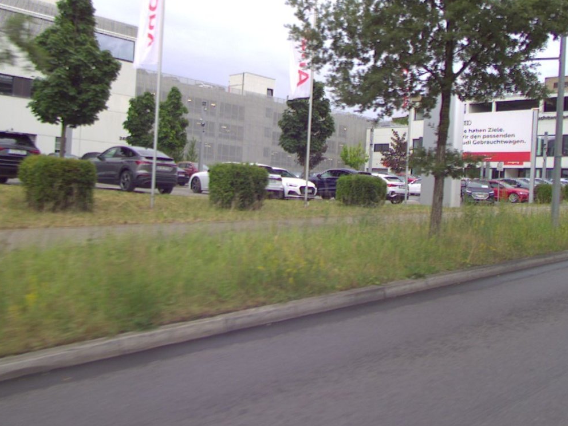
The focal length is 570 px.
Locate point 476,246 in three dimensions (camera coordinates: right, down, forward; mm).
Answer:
(3661, 603, 11220)

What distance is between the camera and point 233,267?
7.51 meters

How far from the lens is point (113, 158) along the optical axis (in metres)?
19.8

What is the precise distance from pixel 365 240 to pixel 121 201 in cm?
819

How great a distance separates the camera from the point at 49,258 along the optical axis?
21.3 feet

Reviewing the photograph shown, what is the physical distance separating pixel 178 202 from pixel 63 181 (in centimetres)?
433

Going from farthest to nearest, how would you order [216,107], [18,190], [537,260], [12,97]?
[216,107] → [12,97] → [18,190] → [537,260]

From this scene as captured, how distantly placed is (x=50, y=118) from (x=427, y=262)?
49.8 ft

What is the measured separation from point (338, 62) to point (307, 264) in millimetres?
5817

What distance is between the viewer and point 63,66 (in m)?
18.4

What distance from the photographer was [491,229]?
11.6 m

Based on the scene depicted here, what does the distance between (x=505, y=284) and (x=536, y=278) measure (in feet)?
3.18

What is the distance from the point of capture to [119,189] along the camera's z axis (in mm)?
19631

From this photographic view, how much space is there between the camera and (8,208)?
40.9ft

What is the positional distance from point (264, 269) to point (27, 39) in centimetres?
406

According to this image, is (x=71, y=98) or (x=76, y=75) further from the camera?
(x=76, y=75)

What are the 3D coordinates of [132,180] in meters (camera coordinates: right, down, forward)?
(-5.14, -1.05, 18.88)

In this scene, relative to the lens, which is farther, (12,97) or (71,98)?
(12,97)

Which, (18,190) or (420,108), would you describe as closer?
(420,108)

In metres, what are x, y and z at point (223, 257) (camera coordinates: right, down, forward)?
(-0.81, 0.57, 7.55)

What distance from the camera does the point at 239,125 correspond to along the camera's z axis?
78.4 metres

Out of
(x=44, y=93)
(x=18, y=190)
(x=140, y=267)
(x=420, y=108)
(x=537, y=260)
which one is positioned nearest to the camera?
(x=140, y=267)

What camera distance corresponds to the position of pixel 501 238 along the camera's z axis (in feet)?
40.0
